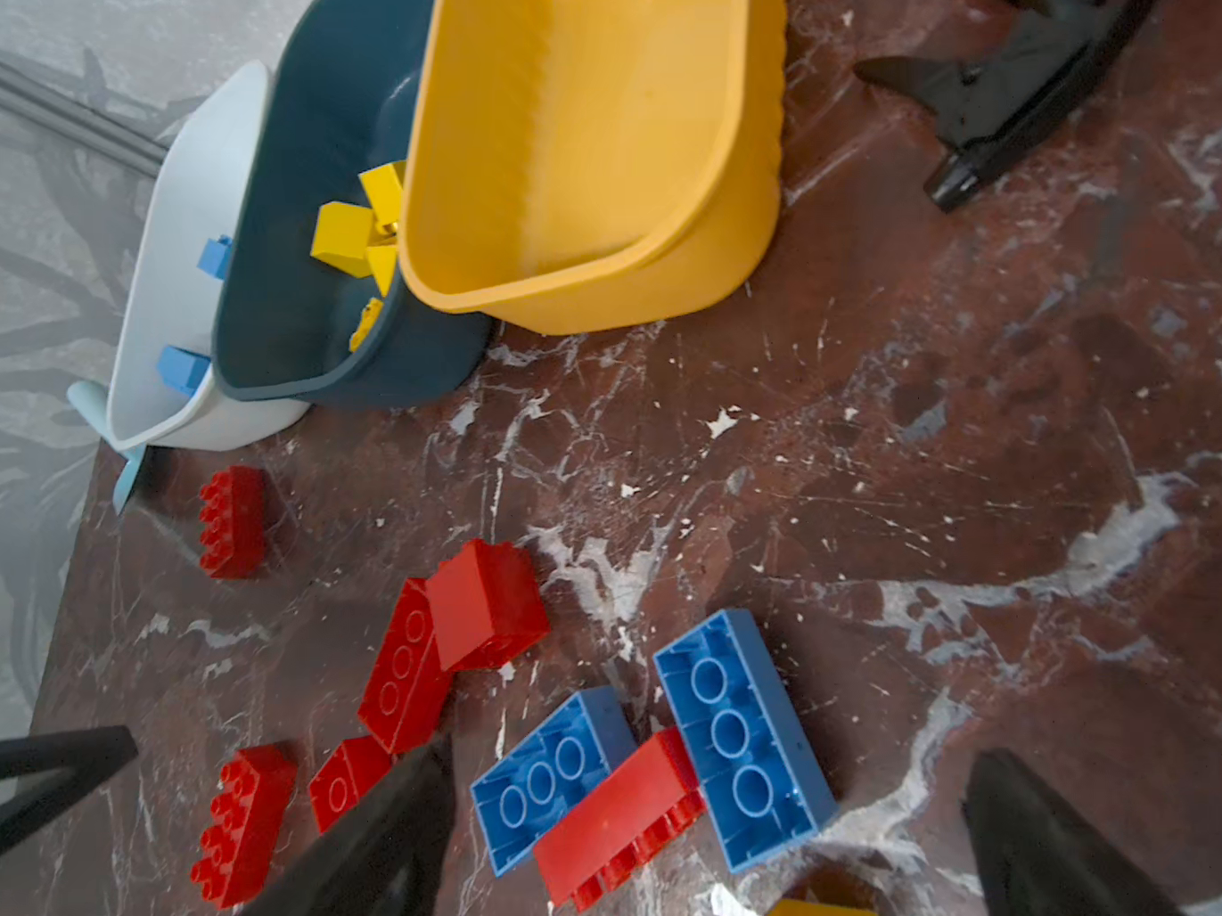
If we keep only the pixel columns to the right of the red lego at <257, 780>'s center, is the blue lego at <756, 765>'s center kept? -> Yes
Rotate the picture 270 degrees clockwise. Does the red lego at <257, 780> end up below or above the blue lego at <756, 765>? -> Below
